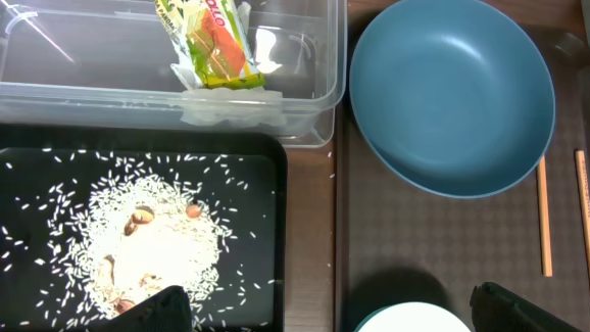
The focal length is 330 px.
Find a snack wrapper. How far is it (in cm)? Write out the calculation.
Location: (200, 21)
Edges: (176, 52), (244, 32)
Size in pixels = √((244 - 176)² + (52 - 32)²) = 71 px
Physical size ≈ 5.6 cm
Distance = focal length · physical size / size in pixels = 330 · 5.6 / 71 = 26.0 cm
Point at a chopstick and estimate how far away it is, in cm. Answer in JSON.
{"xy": [584, 187], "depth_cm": 35.5}
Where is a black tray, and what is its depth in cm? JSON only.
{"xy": [35, 173], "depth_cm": 29.2}
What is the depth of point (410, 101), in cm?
34.7
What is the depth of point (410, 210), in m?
0.33
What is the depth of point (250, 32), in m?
0.34
